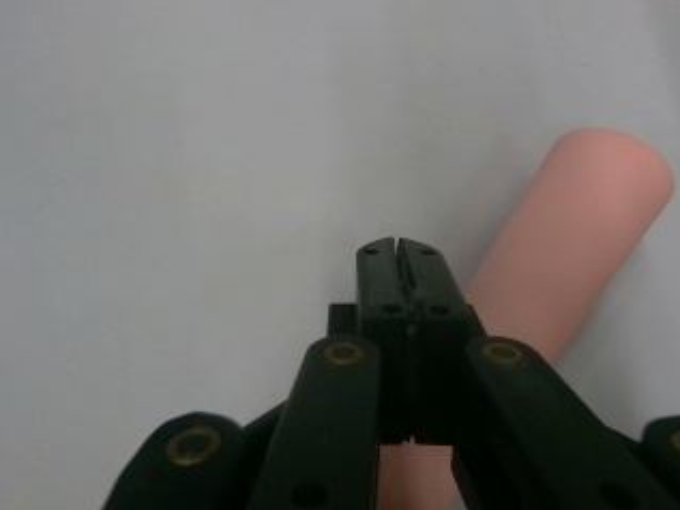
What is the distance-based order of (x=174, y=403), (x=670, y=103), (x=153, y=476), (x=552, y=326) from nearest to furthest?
(x=153, y=476)
(x=552, y=326)
(x=174, y=403)
(x=670, y=103)

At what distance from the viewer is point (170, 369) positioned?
0.385 feet

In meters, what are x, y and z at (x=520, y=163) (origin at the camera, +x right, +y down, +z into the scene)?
(0.053, -0.027, 0.135)

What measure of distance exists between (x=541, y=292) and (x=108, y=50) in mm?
132

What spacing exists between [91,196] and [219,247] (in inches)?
1.45

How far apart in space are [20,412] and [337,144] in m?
0.105

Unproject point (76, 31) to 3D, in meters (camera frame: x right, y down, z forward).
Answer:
(-0.075, -0.064, 0.133)

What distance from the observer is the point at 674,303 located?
0.426 ft

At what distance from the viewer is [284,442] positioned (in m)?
0.054

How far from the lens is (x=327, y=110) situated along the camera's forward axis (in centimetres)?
13.4

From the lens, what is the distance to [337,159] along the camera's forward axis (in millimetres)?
131

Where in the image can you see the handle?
(580, 232)

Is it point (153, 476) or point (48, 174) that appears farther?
point (48, 174)

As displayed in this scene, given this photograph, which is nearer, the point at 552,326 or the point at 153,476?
the point at 153,476

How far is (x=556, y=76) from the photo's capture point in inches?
5.58

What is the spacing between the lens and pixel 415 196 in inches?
5.15

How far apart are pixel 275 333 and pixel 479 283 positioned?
0.173 feet

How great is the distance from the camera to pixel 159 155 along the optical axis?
128 mm
